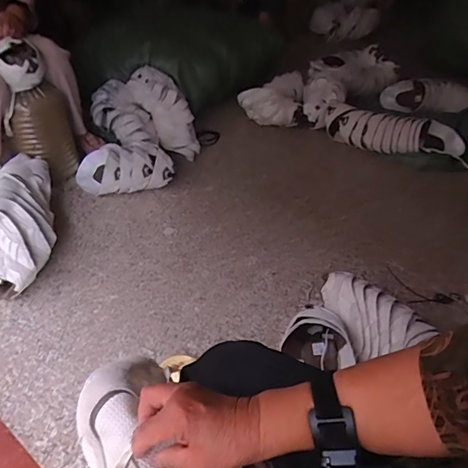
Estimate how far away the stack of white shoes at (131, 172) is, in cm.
146.2
